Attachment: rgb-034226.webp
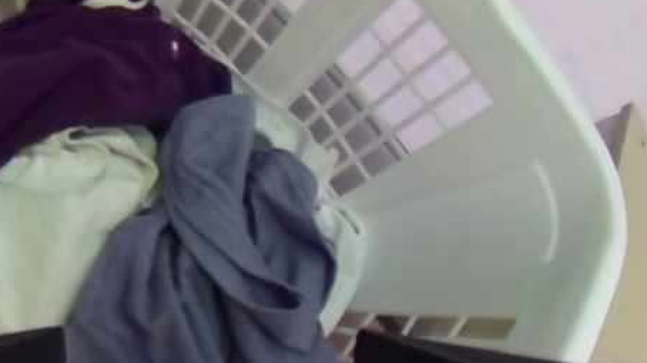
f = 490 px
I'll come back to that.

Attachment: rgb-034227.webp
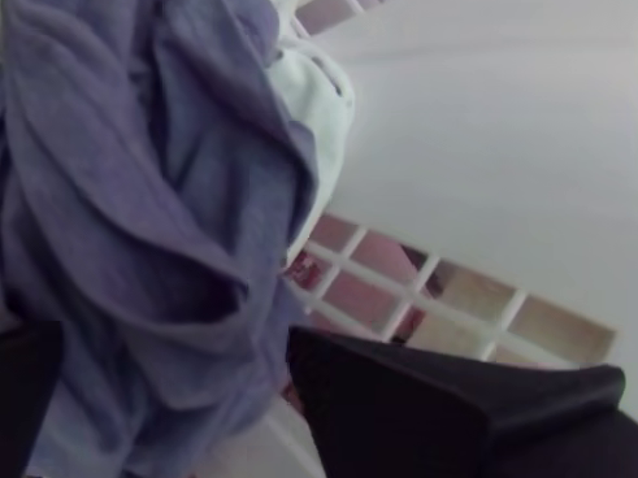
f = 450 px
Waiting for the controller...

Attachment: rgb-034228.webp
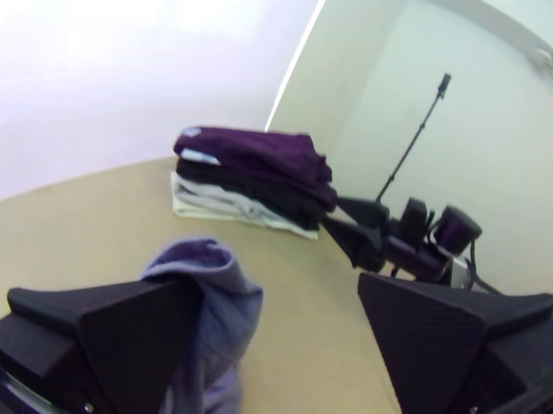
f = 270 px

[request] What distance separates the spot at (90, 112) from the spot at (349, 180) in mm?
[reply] 1819
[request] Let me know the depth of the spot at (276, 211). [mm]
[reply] 537
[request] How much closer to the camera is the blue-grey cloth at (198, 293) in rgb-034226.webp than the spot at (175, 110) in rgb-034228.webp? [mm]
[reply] 484
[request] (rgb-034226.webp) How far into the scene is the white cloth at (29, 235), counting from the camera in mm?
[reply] 224
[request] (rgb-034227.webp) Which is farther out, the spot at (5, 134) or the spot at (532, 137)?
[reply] spot at (532, 137)
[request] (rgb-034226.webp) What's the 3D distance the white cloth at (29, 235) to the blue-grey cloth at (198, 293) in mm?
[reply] 97
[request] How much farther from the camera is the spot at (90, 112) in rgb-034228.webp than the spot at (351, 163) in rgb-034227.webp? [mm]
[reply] 286
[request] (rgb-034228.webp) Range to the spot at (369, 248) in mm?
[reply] 350
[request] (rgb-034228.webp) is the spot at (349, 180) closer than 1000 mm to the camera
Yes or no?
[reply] no
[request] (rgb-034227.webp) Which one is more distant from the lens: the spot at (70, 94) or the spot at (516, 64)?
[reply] spot at (516, 64)
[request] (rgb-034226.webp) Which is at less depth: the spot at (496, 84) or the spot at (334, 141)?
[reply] spot at (496, 84)
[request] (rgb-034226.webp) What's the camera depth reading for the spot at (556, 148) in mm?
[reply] 260
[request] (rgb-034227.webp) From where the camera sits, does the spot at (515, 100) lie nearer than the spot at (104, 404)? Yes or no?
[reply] no
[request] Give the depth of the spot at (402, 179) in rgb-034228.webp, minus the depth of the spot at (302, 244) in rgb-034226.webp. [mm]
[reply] 1477
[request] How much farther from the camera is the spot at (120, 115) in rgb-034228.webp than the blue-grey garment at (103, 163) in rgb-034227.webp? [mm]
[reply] 479
